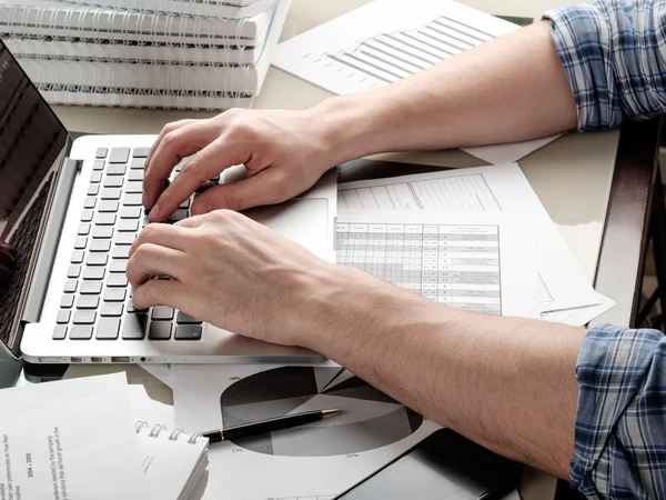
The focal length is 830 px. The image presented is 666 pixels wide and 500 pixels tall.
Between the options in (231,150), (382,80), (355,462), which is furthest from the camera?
(382,80)

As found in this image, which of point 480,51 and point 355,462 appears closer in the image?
point 355,462

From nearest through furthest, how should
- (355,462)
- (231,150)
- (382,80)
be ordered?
(355,462) → (231,150) → (382,80)

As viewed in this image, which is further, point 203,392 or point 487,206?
point 487,206

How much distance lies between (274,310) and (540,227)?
1.09ft

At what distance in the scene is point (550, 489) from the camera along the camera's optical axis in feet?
2.30

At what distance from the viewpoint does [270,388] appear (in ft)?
2.53

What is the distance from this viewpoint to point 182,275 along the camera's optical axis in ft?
2.65

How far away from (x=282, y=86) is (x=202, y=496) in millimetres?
633

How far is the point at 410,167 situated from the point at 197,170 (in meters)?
0.27

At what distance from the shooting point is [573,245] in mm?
917

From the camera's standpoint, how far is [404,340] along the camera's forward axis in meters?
0.76

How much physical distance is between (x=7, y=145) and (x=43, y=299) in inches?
6.5

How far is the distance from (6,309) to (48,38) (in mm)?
434

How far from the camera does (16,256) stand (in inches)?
32.2

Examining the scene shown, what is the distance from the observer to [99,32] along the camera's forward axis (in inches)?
41.8

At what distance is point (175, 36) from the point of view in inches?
41.6

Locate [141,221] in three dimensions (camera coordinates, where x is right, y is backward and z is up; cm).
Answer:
(-21, -93, 3)

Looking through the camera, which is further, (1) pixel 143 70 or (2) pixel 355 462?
(1) pixel 143 70

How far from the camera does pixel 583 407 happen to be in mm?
670

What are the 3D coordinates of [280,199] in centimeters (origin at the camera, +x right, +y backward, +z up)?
(-6, -95, 6)

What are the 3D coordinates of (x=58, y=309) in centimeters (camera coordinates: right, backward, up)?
(-27, -83, -6)

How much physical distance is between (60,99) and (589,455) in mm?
816
